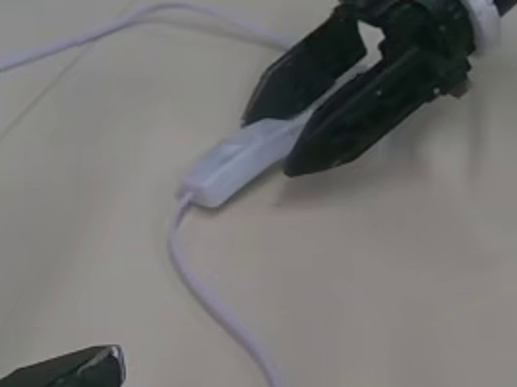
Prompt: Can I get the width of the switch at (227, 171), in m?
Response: 0.022 m

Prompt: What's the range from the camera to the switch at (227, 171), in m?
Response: 0.338 m

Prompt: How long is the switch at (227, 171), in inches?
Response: 3.0 in

